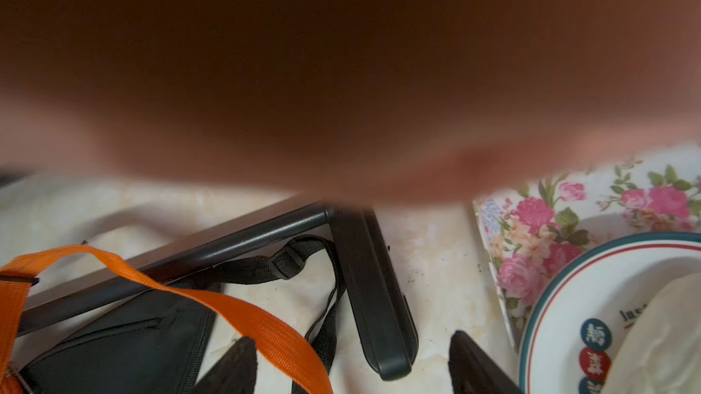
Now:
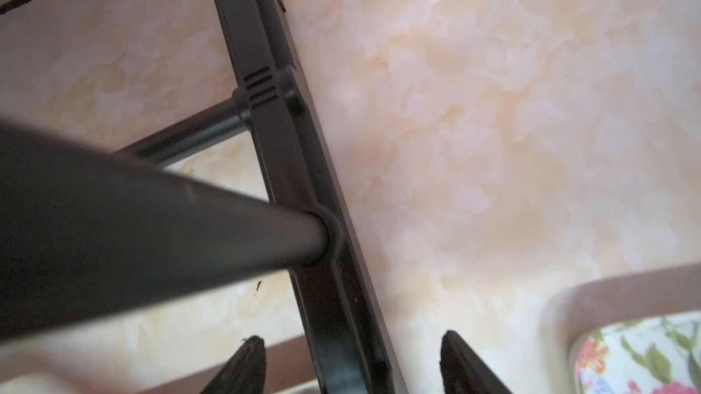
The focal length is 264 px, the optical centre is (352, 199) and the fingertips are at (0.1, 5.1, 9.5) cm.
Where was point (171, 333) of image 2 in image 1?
[226, 194]
